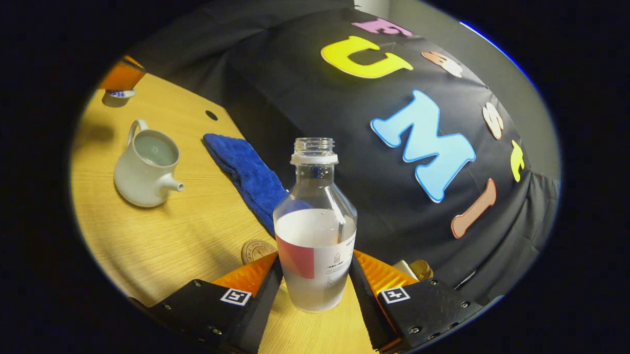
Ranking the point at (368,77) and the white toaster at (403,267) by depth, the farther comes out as the point at (368,77).
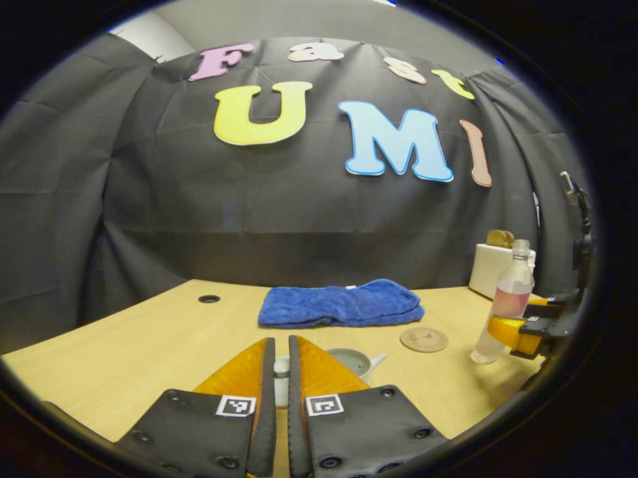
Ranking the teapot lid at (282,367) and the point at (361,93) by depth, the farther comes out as the point at (361,93).
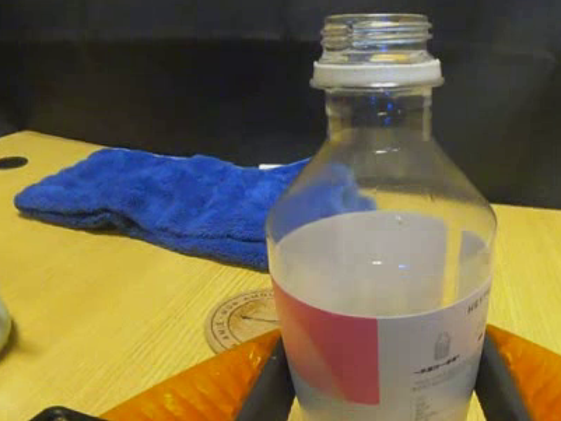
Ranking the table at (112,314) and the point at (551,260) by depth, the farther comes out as the point at (551,260).
